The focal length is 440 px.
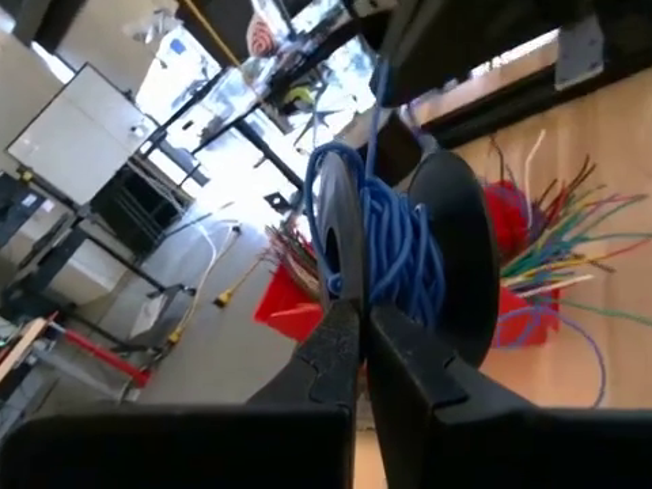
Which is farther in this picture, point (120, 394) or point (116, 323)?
point (116, 323)

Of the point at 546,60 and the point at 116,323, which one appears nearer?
the point at 546,60

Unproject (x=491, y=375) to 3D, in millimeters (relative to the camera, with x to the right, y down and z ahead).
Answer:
(138, 110, 369)

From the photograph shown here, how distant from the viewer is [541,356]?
352mm

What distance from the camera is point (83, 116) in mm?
3807

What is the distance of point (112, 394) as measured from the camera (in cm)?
287.1

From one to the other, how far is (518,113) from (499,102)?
51 millimetres

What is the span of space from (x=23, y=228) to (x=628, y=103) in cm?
319.4

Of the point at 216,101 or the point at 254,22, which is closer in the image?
the point at 216,101

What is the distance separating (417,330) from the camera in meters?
0.083

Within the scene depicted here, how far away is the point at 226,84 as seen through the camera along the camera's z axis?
8.543 feet

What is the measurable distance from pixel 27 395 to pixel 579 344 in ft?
10.297

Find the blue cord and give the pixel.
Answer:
(401, 258)

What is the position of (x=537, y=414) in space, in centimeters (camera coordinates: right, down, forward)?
(1.7, 1.4, 3.5)

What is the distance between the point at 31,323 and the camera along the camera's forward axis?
239.8cm

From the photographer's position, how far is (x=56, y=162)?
12.482ft

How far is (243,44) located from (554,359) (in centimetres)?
360.2

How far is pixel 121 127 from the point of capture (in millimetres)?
3922
